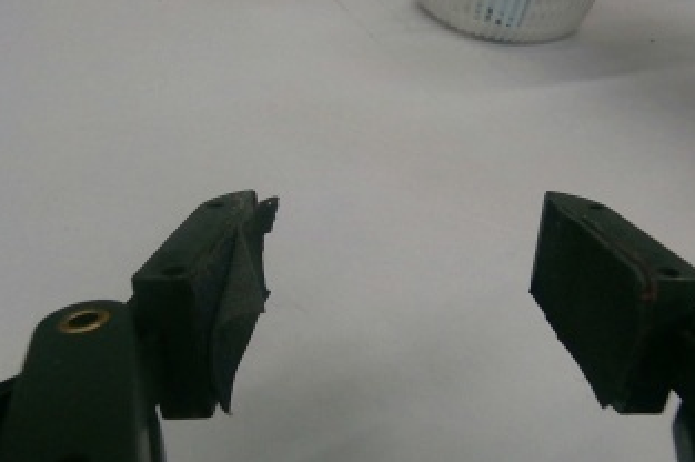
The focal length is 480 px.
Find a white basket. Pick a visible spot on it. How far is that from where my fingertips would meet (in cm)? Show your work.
Where the fingertips would meet: pixel (396, 237), depth ≈ 10.8 cm
White basket: pixel (500, 16), depth ≈ 29.9 cm
Forward = object depth − fingertip depth = 29.9 − 10.8 = 19.1 cm
Right of the fingertips ≈ 7.3 cm
Down from the fingertips ≈ -14.6 cm
Straight-line distance = √(forward² + right² + down²) = √(19.1² + 7.3² + (-14.6)²) = 25.1 cm
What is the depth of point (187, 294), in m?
0.07
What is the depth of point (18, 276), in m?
0.16
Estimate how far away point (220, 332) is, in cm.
8.6
